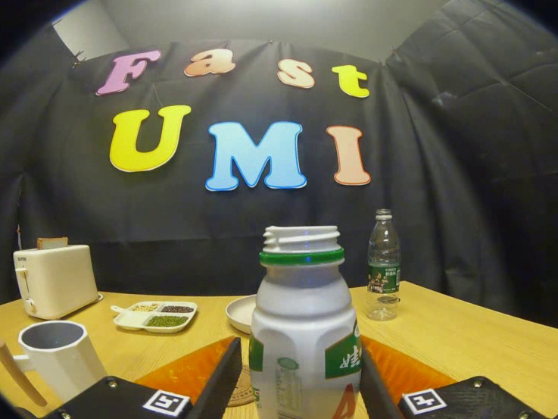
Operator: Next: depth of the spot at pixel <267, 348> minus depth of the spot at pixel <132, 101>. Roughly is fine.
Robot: roughly -0.63 m
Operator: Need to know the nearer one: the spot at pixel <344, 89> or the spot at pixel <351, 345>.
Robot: the spot at pixel <351, 345>
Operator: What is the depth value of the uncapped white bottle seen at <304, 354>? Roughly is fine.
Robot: roughly 0.09 m
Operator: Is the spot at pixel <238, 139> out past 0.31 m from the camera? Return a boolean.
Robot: true
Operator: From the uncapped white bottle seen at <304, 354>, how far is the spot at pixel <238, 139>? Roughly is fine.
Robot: roughly 0.76 m
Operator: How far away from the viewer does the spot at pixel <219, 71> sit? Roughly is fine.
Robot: roughly 0.80 m
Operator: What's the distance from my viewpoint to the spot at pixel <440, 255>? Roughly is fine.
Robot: roughly 0.78 m
